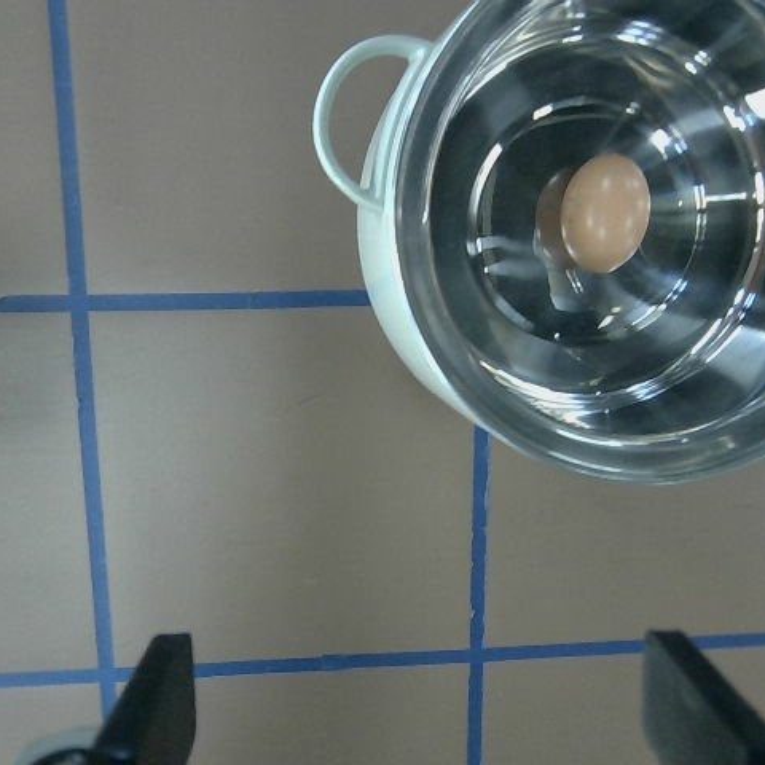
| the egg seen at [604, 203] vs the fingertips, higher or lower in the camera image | higher |
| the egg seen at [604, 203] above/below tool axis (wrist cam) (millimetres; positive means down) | -126 |
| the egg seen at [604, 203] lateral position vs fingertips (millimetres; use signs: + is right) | 112 |
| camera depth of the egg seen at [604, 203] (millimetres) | 369 |
